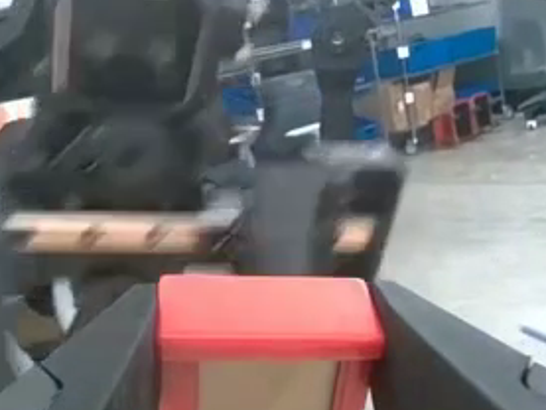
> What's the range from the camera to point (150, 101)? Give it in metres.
Around 0.196 m.
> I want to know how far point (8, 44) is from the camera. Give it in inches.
Roughly 9.8 in from the viewpoint.
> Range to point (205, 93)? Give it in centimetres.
Around 20.0 cm.
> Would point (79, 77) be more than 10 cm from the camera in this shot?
yep
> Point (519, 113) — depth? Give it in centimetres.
Approximately 472.5 cm.
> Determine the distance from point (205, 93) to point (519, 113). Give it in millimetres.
About 4896 mm apart.
